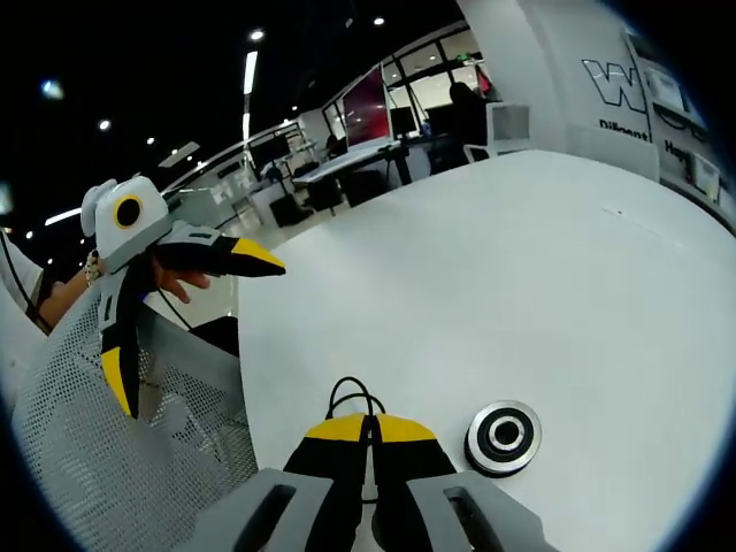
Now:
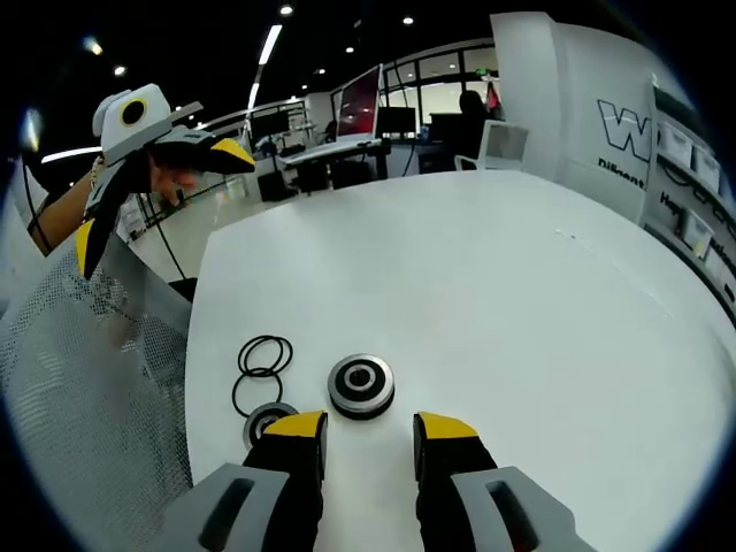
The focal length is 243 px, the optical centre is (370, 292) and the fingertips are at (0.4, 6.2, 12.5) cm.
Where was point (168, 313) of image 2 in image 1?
[210, 373]
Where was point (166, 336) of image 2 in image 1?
[213, 401]
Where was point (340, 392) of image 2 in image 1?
[486, 454]
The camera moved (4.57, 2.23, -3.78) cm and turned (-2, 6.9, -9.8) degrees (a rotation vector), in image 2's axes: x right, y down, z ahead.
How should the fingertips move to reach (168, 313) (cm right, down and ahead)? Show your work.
In image 1: (210, 373)
Lens distortion: too large to triangulate
Depth ≈ 21.8 cm
Right of the camera ≈ -24.4 cm
Down from the camera ≈ 2.4 cm
Offset = (right, down, depth) − fingertips = (-24.4, 2.4, 21.8) − (0.4, 6.2, 12.5) = (-24.8, -3.8, 9.3) cm
Is that point where the fingertips would close? no
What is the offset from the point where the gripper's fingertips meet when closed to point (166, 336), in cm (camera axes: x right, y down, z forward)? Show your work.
In image 1: (213, 401)
Lens distortion: too large to triangulate
Depth ≈ 19.7 cm
Right of the camera ≈ -22.8 cm
Down from the camera ≈ 4.8 cm
Offset = (right, down, depth) − fingertips = (-22.8, 4.8, 19.7) − (0.4, 6.2, 12.5) = (-23.2, -1.4, 7.2) cm
Is that point where the fingertips would close? no
